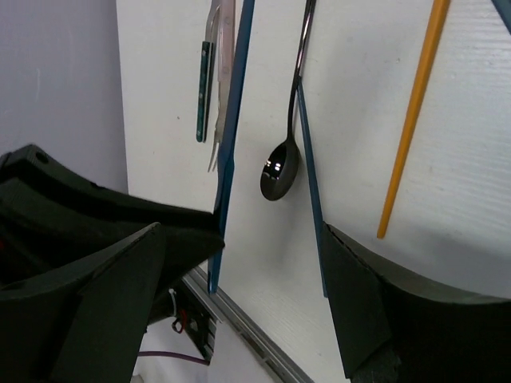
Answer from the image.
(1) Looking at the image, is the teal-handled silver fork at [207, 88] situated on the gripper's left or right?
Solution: left
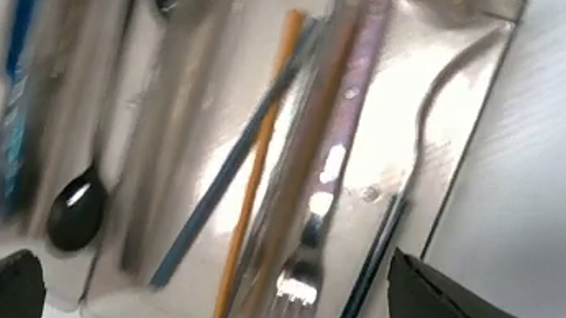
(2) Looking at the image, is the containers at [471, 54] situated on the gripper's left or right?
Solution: right
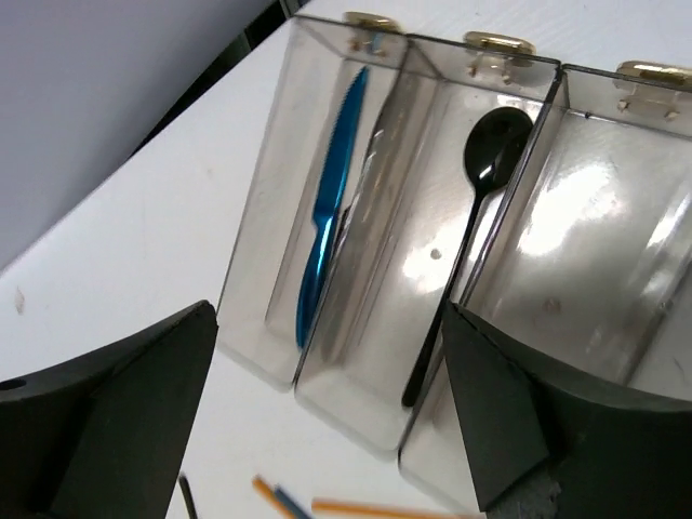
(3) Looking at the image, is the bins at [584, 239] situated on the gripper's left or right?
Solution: right
